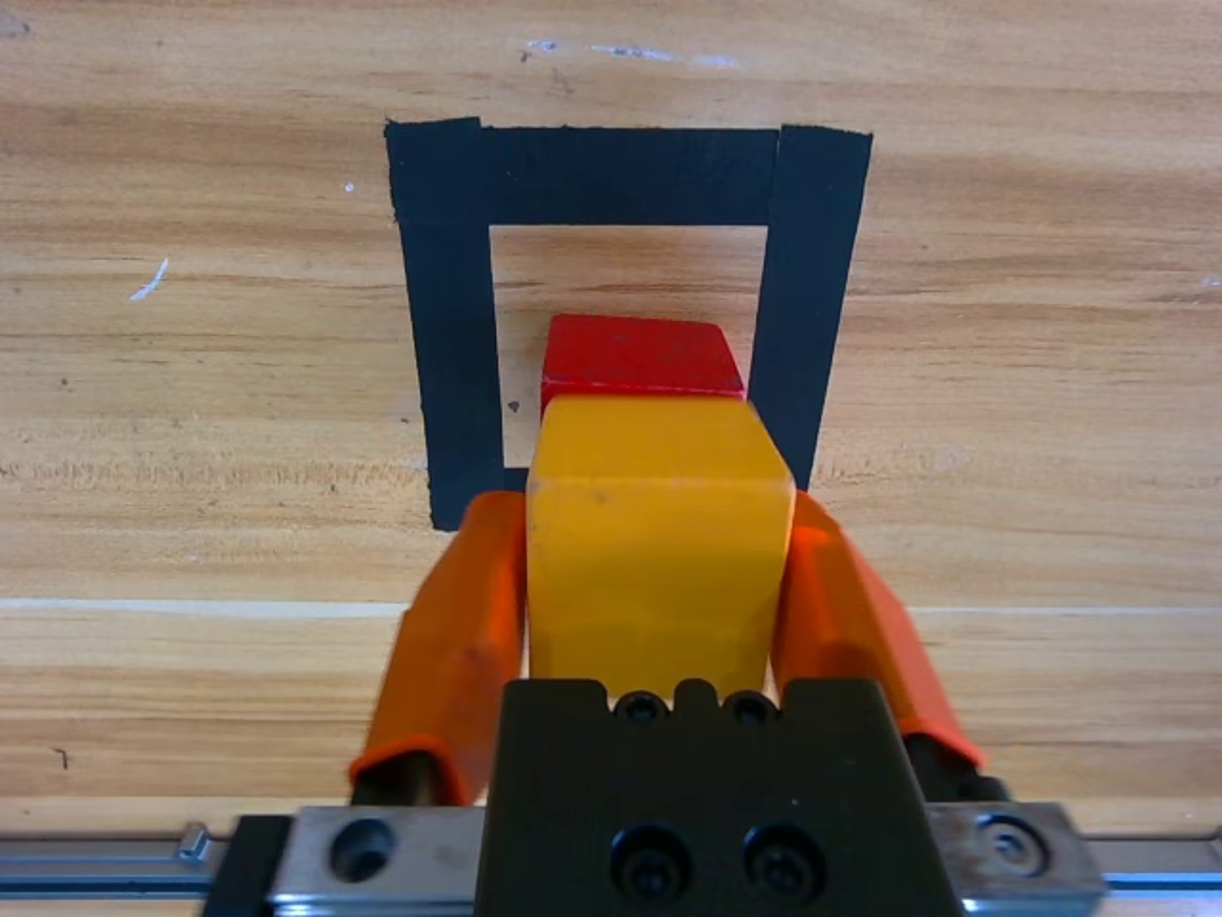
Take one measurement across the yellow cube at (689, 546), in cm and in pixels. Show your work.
Real span ≈ 4.0 cm
Edges: (528, 544), (786, 548)
Span in the image = √((786 - 528)² + (548 - 544)²) = 258 px
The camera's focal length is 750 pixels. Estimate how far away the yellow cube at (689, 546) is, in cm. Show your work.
Depth = focal length · real span / span in the image = 750 · 4.0 / 258 = 11.6 cm
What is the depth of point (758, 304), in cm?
17.6
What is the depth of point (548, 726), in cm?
7.7
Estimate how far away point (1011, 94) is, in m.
0.15
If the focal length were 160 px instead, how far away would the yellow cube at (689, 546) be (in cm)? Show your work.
Depth = focal length · real span / span in the image = 160 · 4.0 / 258 = 2.5 cm
